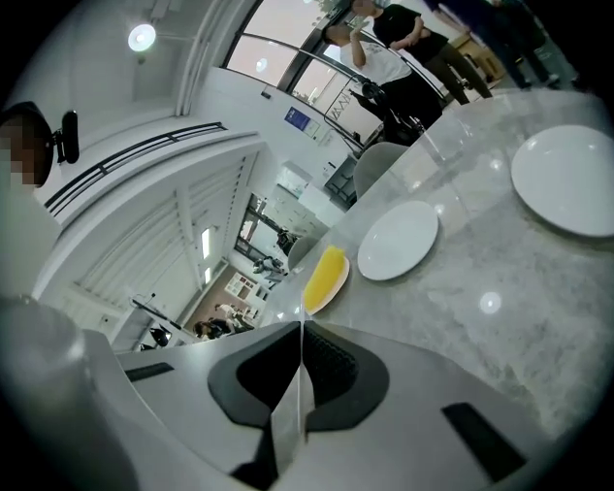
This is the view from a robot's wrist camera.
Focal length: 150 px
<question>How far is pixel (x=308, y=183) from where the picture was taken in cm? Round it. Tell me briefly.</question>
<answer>Close to 274 cm.</answer>
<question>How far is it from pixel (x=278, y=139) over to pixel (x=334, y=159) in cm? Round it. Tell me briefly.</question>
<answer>The distance is about 125 cm.</answer>
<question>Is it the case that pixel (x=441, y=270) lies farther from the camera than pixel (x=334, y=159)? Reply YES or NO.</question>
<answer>NO</answer>
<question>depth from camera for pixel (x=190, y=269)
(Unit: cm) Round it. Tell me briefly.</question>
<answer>Around 357 cm.</answer>
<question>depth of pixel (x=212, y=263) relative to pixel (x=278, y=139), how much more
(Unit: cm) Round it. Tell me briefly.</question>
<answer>Pixel (x=212, y=263) sits 193 cm further back.</answer>
